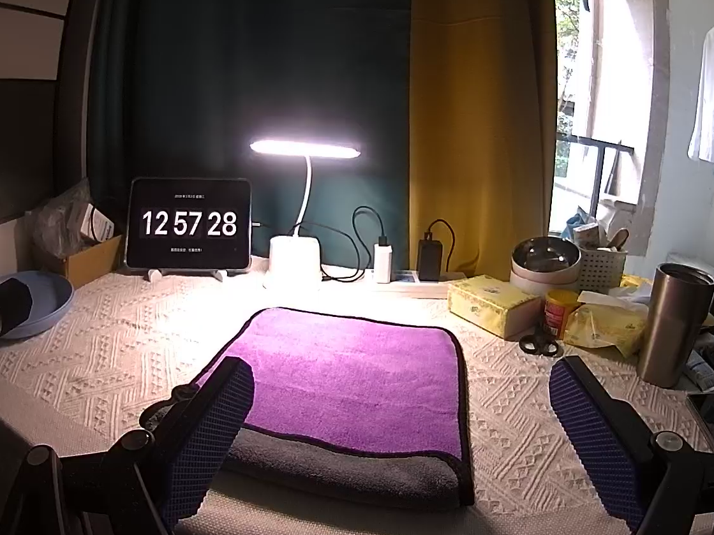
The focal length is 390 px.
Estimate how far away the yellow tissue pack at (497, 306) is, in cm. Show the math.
True size ≈ 14.7 cm
Edges: (449, 285), (535, 324)
Size in the image = √((535 - 449)² + (324 - 285)²) = 94 px
Distance = focal length × true size / size in the image = 390 × 14.7 / 94 = 61.0 cm
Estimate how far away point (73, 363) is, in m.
0.34
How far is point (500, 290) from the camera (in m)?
0.60
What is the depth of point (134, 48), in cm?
59.7
